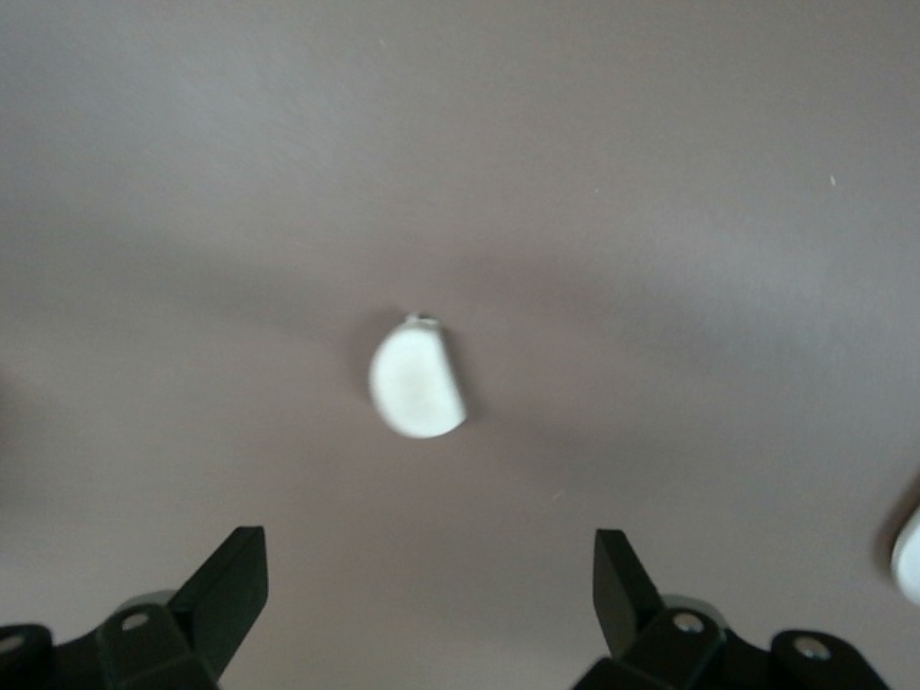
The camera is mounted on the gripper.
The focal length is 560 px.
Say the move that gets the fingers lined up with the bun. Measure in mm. 16 millimeters to the left / 31 millimeters up
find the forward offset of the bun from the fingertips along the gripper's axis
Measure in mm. 151 millimeters
